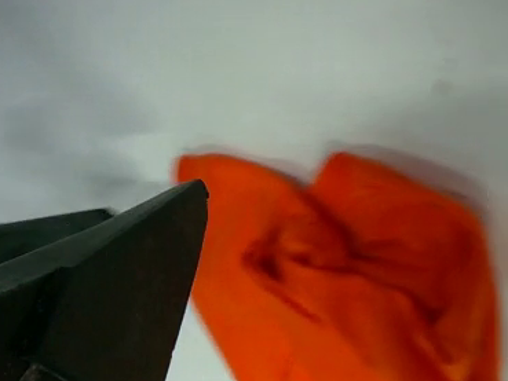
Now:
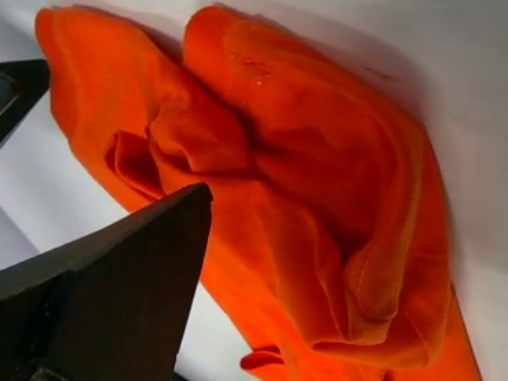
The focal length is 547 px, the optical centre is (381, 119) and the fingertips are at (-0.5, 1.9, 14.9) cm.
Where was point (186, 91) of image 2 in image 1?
[311, 210]
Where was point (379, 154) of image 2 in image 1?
[453, 250]
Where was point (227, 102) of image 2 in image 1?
[338, 221]
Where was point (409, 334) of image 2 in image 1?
out of view
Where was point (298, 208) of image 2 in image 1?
[393, 291]
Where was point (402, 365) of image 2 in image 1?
out of view
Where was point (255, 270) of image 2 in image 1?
[350, 346]
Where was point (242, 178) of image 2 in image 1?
[348, 272]
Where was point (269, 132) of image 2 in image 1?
[362, 244]
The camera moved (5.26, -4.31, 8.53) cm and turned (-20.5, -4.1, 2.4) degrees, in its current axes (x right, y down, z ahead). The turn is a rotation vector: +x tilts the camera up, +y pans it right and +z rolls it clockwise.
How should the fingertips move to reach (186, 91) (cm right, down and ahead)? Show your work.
In image 1: (311, 210)
Lens distortion: small
Corrected for the turn = (311, 210) rotated by (20.5, 4.1, -2.4) degrees = (350, 14)
Shift in x = 350 - 186 = 164 px
Pixels from centre = 350 - 381 = -31 px
Depth = (focal length * move right - pixels from centre * move ahead) / shift = (547 * 5.26 - (-31) * 8.53) / 164 = (2877.22 - (-264.43)) / 164 = 3141.65 / 164 = 19.2 cm
Right of the camera = (x - centre x) * depth / focal length = (186 - 381) * 19.2 / 547 = -6.8 cm
Down from the camera = (y - centre y) * depth / focal length = (91 - 119) * 19.2 / 547 = -1.0 cm
From the fingertips = (right, down, depth) - fingertips = (-6.8, -1.0, 19.2) - (-0.5, 1.9, 14.9) = (-6.3, -2.9, 4.3) cm
Between the fingers? no
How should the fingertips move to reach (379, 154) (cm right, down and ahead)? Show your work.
In image 1: (453, 250)
Lens distortion: small
Corrected for the turn = (453, 250) rotated by (20.5, 4.1, -2.4) degrees = (493, 48)
Shift in x = 493 - 379 = 114 px
Pixels from centre = 493 - 381 = 112 px
Depth = (focal length * move right - pixels from centre * move ahead) / shift = (547 * 5.26 - 112 * 8.53) / 114 = (2877.22 - 955.36) / 114 = 1921.86 / 114 = 16.9 cm
Right of the camera = (x - centre x) * depth / focal length = (379 - 381) * 16.9 / 547 = -0.1 cm
Down from the camera = (y - centre y) * depth / focal length = (154 - 119) * 16.9 / 547 = 1.1 cm
From the fingertips = (right, down, depth) - fingertips = (-0.1, 1.1, 16.9) - (-0.5, 1.9, 14.9) = (0.4, -0.8, 2.0) cm
Between the fingers? no
